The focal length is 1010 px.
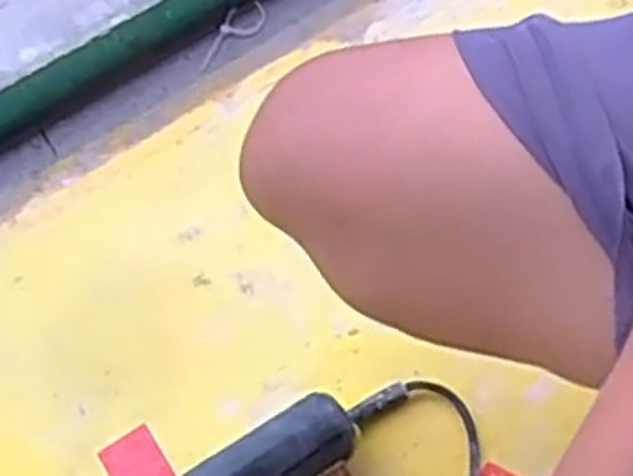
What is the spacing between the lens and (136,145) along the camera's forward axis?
88.4cm

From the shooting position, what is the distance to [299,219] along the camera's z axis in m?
0.531

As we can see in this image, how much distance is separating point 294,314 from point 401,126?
13.41 inches

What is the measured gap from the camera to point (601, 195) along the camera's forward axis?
0.451 meters

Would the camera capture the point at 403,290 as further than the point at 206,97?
No

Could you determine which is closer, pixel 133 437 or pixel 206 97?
pixel 133 437

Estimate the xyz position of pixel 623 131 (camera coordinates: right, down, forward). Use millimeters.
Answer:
(137, -48, 457)

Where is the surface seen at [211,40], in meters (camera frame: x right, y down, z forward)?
(-0.097, -0.183, 0.930)

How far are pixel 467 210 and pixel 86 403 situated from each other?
0.413m

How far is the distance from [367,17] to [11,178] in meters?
0.352

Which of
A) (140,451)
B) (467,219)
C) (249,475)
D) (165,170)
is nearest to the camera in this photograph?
(467,219)

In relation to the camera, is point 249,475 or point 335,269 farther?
point 249,475

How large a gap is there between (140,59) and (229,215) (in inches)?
7.17

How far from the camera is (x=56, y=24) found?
86.7 centimetres

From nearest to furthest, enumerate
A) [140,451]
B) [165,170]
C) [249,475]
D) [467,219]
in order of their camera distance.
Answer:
1. [467,219]
2. [249,475]
3. [140,451]
4. [165,170]

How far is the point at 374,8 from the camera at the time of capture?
93.2 centimetres

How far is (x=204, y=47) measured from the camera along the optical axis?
3.047 ft

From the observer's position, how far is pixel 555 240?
471 mm

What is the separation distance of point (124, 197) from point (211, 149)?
8.7cm

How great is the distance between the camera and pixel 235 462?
0.691 m

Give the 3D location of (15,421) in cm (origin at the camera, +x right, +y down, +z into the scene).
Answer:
(-23.7, 14.4, 78.2)

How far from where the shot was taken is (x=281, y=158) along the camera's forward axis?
54.1cm

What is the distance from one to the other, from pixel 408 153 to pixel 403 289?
7.2 centimetres
